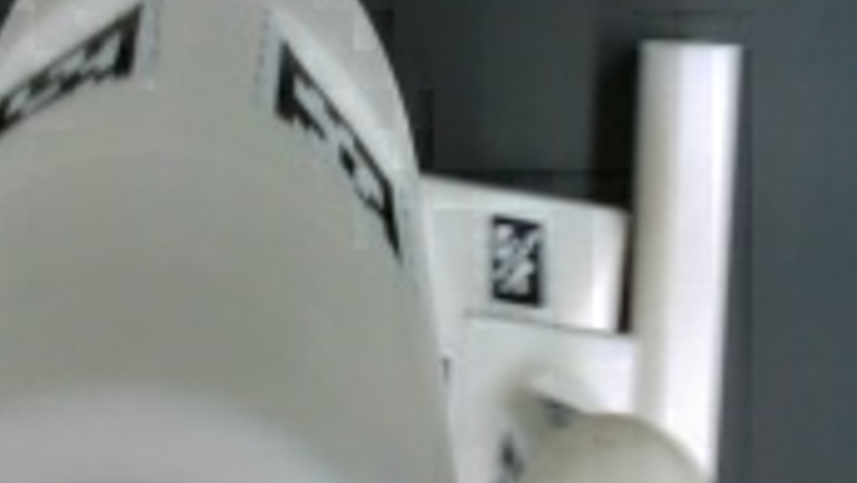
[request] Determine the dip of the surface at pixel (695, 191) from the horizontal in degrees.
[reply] 1
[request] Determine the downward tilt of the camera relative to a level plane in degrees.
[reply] 77
